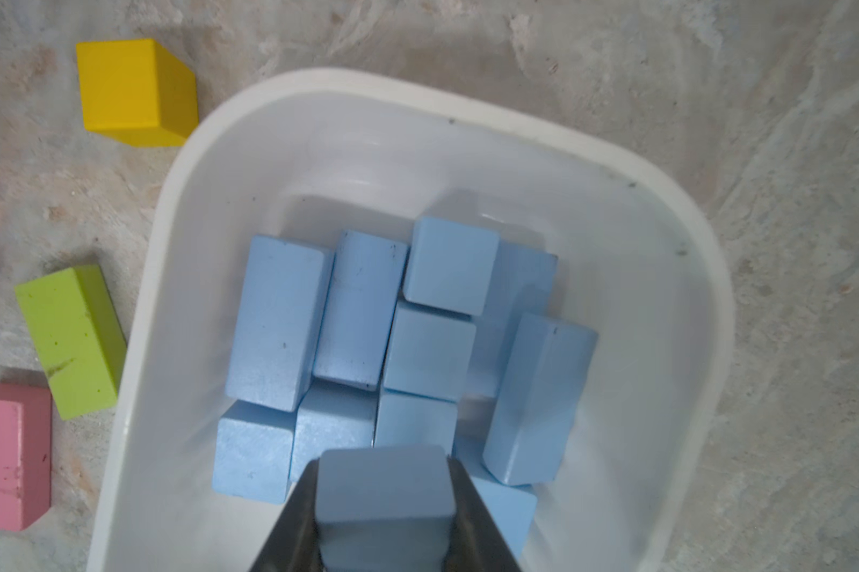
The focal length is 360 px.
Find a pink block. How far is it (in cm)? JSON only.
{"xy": [5, 409], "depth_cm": 16.8}
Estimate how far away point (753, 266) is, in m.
0.163
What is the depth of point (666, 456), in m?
0.107
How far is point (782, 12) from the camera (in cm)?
15.3
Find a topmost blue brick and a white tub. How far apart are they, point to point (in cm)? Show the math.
Topmost blue brick: pixel (453, 253), depth: about 13.7 cm
White tub: pixel (327, 150), depth: about 14.3 cm
Difference in the image plane: about 6.2 cm
Depth difference = 14.3 - 13.7 = 0.6 cm
Distance = sqrt(difference in the image plane^2 + depth difference^2) = sqrt(6.2^2 + 0.6^2) = 6.2 cm
